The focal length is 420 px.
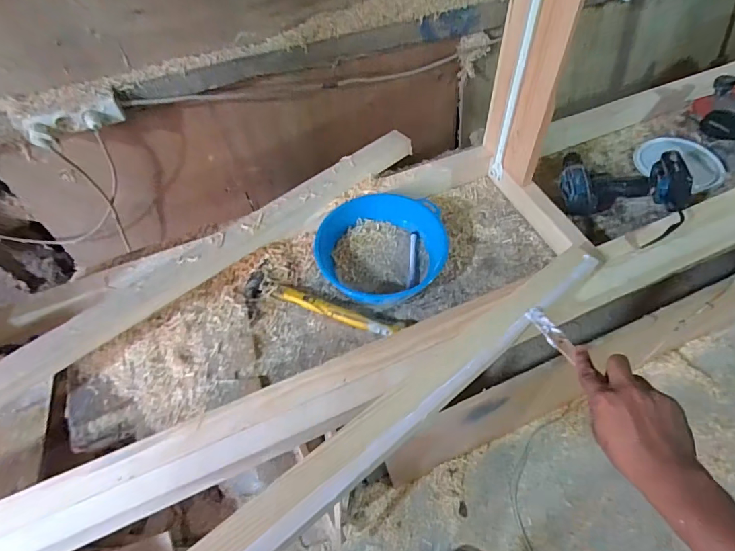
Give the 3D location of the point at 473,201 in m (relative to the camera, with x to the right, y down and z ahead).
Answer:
(0.223, -0.153, 0.861)

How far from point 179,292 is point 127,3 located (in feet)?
2.025

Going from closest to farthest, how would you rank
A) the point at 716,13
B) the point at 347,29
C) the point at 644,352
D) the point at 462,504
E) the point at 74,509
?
the point at 74,509 → the point at 347,29 → the point at 644,352 → the point at 462,504 → the point at 716,13

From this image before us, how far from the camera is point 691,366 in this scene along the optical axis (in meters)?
1.396

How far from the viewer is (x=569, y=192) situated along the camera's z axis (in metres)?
0.781

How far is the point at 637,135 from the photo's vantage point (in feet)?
3.063

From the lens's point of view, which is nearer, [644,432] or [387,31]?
[644,432]

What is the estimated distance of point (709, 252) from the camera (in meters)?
0.739

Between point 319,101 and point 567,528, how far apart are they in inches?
55.60

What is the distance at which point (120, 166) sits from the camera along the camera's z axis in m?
1.017

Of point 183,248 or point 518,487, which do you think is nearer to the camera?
point 183,248

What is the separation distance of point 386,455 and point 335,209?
483mm

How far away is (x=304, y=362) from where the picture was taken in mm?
687

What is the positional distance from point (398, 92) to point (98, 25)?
2.417 feet

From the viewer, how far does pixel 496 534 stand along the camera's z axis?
3.977ft

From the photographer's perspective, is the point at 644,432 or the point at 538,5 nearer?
the point at 644,432

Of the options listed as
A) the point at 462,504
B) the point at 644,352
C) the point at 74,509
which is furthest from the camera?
the point at 462,504

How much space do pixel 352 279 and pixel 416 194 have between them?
0.758 feet

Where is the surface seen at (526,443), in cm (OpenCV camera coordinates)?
(51.4, 54.2, 132.6)

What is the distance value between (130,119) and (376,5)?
0.634m

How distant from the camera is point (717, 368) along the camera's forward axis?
1407mm

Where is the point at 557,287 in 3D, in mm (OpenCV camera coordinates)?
(294, 18, 631)

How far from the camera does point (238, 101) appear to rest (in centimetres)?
106.7
